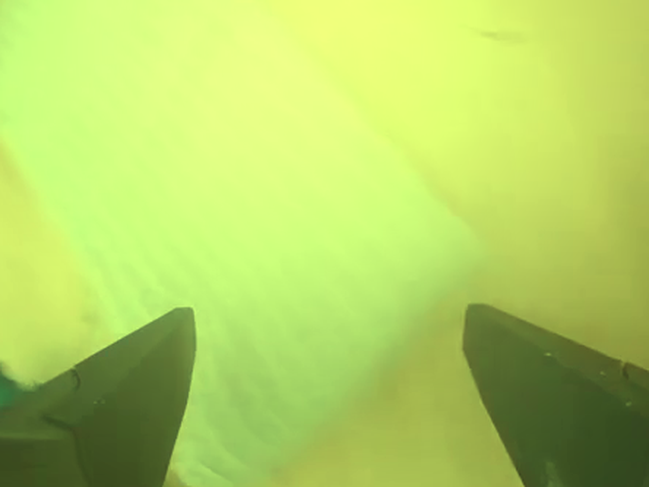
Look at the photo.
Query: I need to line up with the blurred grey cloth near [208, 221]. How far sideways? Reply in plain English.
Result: 3 centimetres to the left.
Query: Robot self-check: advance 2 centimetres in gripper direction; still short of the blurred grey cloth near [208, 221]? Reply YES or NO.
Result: YES
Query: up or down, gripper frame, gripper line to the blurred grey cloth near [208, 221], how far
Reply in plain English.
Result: Jog 1 centimetre up.
